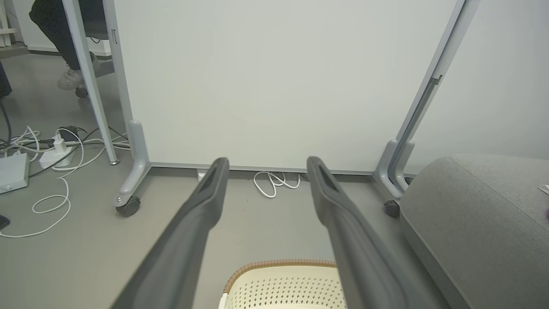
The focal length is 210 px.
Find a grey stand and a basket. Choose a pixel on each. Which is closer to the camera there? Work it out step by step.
Grey stand: at (125, 201), depth ≈ 62.7 cm
Basket: at (279, 283), depth ≈ 44.9 cm
Compare the depths: 44.9 < 62.7
Answer: basket
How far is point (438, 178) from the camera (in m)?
0.55
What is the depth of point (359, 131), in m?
0.80
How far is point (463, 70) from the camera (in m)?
0.70
